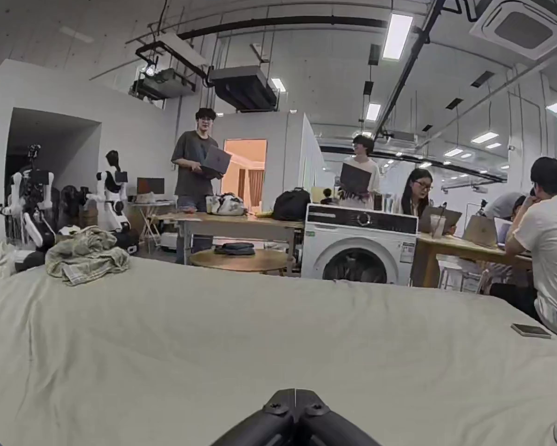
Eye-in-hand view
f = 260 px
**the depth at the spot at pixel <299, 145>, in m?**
Depth: 6.215 m.

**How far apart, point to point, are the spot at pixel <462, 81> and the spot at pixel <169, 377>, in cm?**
Around 891.8 cm, point to point.

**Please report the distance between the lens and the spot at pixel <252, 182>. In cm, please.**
The depth is 696.8 cm.

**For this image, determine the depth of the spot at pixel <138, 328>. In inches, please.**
18.7 in, roughly.

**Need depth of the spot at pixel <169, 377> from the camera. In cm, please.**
It's about 33.5 cm away.

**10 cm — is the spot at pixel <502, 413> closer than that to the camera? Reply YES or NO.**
NO.

